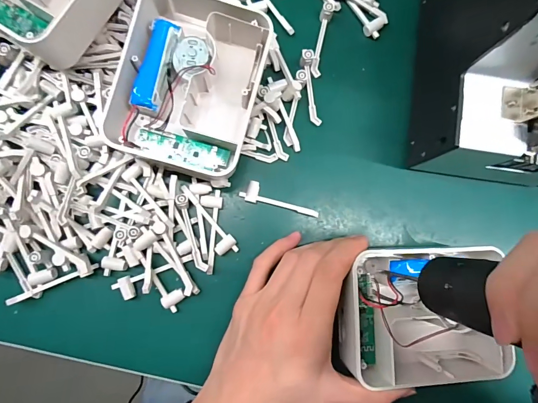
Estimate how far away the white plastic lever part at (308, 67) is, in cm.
30.3
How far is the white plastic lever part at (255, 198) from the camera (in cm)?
29.7
